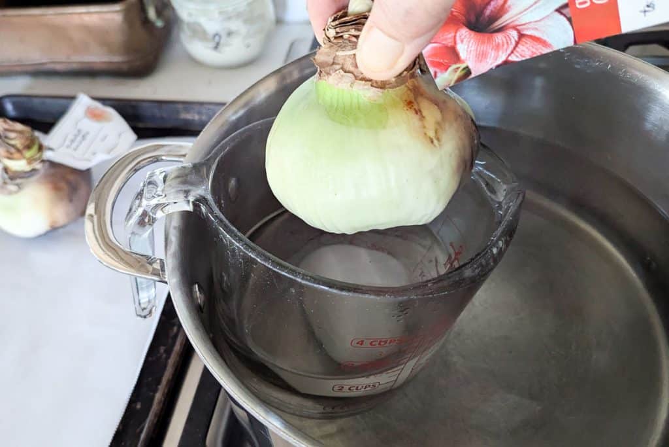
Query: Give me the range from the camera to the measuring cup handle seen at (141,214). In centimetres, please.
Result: 41.9 centimetres.
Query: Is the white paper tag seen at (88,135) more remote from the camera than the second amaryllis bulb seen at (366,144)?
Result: Yes.
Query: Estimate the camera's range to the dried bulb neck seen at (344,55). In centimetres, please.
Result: 39.4 centimetres.
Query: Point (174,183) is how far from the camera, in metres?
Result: 0.418 metres.
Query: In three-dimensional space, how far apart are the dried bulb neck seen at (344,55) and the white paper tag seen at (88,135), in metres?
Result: 0.300 metres.
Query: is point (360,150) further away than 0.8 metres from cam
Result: No.
